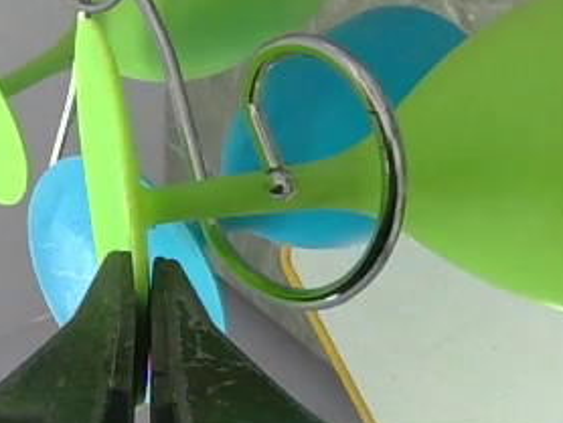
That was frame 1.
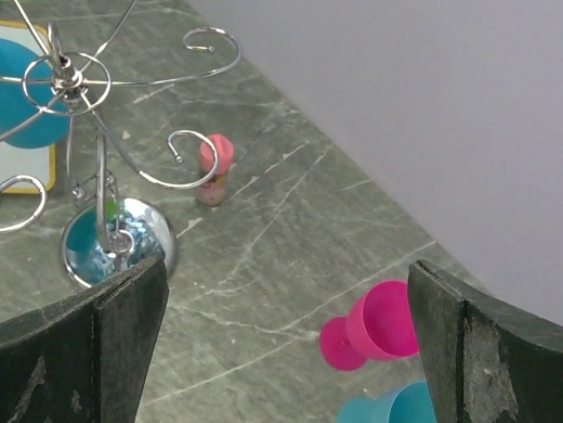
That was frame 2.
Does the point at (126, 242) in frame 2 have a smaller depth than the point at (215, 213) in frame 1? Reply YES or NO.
NO

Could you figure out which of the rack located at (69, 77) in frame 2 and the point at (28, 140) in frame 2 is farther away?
point at (28, 140) in frame 2

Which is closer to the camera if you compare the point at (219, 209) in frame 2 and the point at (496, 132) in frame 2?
point at (496, 132) in frame 2

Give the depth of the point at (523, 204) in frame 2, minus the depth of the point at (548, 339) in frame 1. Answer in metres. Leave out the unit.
0.095

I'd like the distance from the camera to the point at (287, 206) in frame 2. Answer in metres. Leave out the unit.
0.672

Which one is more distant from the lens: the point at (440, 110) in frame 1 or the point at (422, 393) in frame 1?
point at (422, 393) in frame 1

